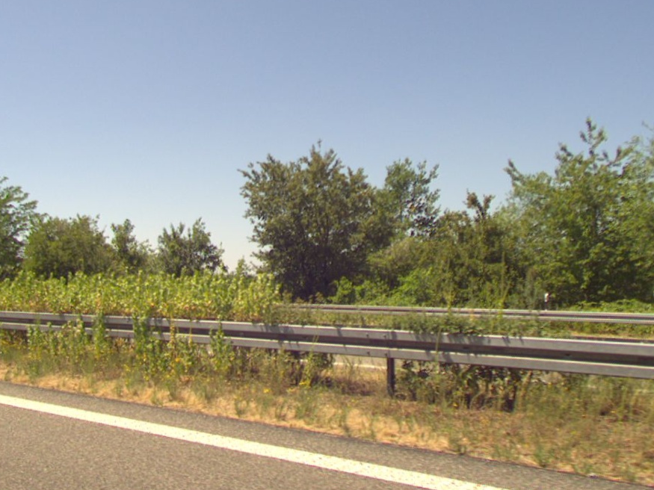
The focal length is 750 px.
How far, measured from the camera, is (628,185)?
96.4 ft

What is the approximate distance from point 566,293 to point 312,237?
1167 cm

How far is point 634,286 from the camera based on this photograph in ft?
100

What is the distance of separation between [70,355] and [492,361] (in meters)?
6.17

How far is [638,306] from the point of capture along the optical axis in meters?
28.1

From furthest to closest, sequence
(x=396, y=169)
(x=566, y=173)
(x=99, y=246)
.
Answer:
(x=99, y=246)
(x=396, y=169)
(x=566, y=173)

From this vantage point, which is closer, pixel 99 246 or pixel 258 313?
pixel 258 313

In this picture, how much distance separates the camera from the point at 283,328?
9.10m

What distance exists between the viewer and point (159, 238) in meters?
43.9

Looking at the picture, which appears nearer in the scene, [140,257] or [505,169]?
[505,169]

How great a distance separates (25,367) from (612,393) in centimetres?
796

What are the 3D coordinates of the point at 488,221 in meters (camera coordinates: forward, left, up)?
(31.77, -6.47, 0.91)

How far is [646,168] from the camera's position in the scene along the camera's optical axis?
94.7ft

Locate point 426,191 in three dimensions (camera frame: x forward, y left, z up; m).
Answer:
(40.87, -5.14, 2.76)

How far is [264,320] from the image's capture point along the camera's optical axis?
9479mm

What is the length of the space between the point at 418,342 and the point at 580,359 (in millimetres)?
1600

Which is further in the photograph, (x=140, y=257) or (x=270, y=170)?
(x=140, y=257)

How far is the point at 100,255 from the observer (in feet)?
171

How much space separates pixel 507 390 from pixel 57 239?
45503 mm

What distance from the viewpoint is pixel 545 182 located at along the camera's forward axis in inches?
1224

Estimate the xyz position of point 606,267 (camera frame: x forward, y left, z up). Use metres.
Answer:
(29.64, -10.29, -0.84)

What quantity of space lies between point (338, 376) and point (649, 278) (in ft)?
80.5

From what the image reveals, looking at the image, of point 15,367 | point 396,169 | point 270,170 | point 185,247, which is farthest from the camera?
point 185,247
